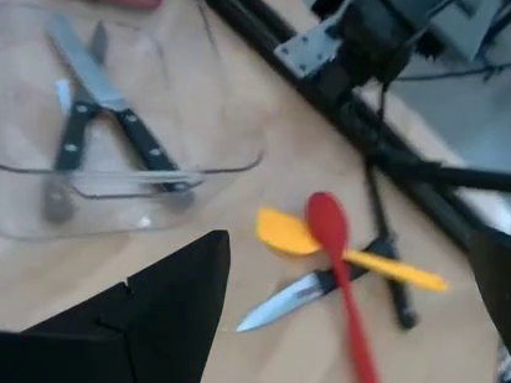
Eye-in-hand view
Q1. To find the red spoon at x=339, y=269 in a copy of this photo rotated 180 degrees, should you look on the left or right?
A1. Left.

Q2. In standard image coordinates, is the x value of the red spoon at x=339, y=269 less than half the image width?
A2. No.

